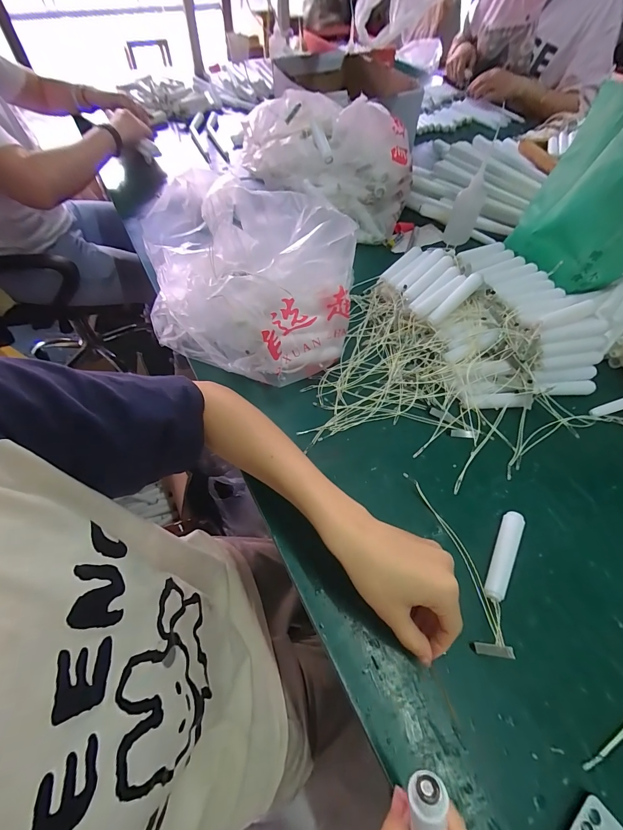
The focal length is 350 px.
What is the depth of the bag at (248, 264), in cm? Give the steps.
Edge pixels: (248, 181), (249, 378)
Actual size ≈ 25.6 cm
Size in the image = √((249 - 248)² + (378 - 181)²) = 197 px
Depth = focal length · actual size / size in the image = 350 · 25.6 / 197 = 45.5 cm
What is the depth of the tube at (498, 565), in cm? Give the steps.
Edge pixels: (417, 480), (480, 654)
Actual size ≈ 18.1 cm
Size in the image = √((480 - 417)² + (654 - 480)²) = 185 px
Depth = focal length · actual size / size in the image = 350 · 18.1 / 185 = 34.2 cm
